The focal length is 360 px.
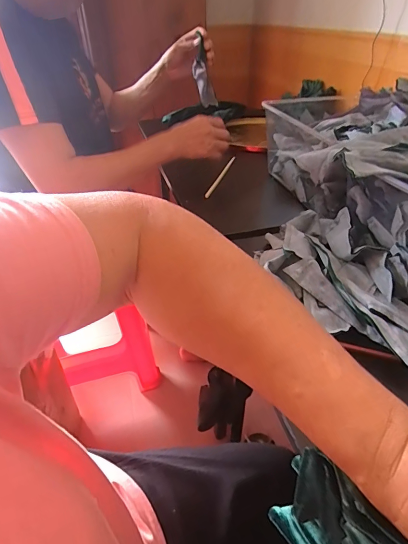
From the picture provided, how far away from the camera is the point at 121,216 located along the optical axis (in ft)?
0.785

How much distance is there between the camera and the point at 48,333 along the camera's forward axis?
0.219m

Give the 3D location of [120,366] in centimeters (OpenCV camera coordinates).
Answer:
(-27.3, 30.9, 116.5)

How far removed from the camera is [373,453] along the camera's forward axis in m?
0.181

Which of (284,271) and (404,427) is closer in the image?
(404,427)

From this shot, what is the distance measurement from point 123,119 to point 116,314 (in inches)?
21.92

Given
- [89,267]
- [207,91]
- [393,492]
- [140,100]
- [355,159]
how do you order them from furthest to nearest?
1. [140,100]
2. [207,91]
3. [355,159]
4. [89,267]
5. [393,492]

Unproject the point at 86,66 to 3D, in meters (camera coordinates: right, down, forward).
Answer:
(-0.318, -0.556, 0.965)

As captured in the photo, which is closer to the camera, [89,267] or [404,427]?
[404,427]

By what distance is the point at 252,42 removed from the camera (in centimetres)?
143.4

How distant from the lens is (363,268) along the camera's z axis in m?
0.478

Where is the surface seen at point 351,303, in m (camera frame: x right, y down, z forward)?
(0.169, 0.036, 0.408)

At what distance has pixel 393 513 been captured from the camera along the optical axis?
0.579 ft

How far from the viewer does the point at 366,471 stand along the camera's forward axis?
183mm

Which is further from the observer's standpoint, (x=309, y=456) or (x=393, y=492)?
(x=309, y=456)

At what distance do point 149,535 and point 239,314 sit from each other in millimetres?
317

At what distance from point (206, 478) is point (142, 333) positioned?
0.700m

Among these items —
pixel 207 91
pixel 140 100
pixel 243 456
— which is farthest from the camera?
pixel 140 100

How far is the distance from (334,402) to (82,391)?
1.118m

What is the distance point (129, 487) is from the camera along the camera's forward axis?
1.412ft

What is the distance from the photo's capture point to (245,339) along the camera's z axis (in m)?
0.220

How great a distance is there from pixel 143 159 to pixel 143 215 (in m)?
0.497

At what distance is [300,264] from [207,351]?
24.8 centimetres
